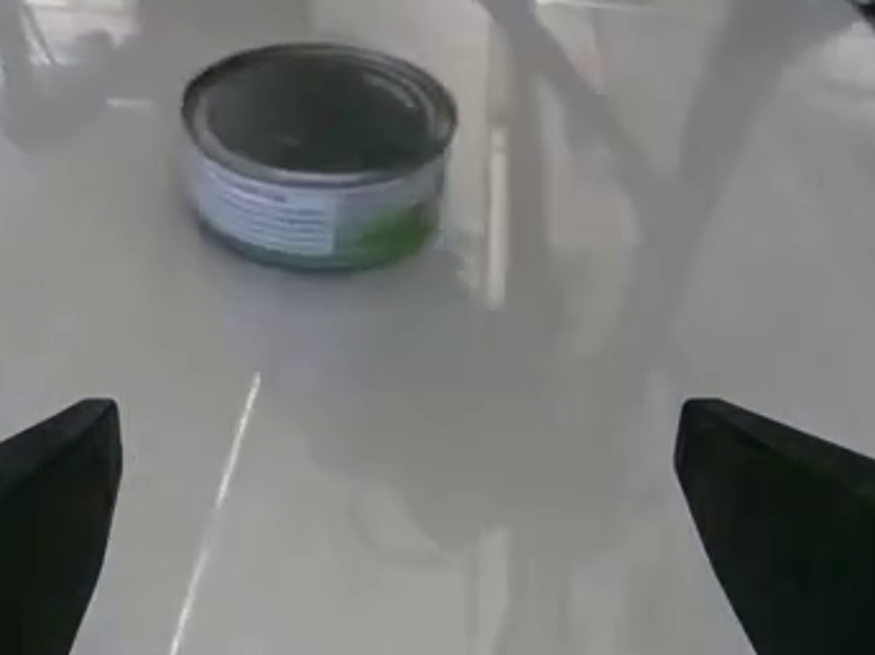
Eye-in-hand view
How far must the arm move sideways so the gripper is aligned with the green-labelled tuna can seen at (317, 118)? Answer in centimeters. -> 1.4 cm left to line up with the green-labelled tuna can seen at (317, 118).
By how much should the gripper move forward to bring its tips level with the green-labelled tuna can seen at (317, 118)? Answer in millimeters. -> Around 160 mm to go.
